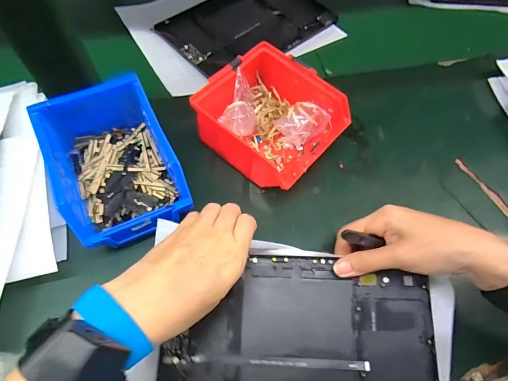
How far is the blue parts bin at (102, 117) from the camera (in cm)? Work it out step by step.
Edge pixels: (82, 89), (133, 241)
True size ≈ 16.0 cm
Size in pixels = √((133 − 82)² + (241 − 89)²) = 160 px
Focal length ≈ 330 px
Depth = focal length × true size / size in pixels = 330 × 16.0 / 160 = 33.0 cm
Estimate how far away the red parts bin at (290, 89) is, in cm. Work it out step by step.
Edge pixels: (219, 70), (315, 161)
True size ≈ 14.7 cm
Size in pixels = √((315 − 219)² + (161 − 70)²) = 132 px
Depth = focal length × true size / size in pixels = 330 × 14.7 / 132 = 36.8 cm
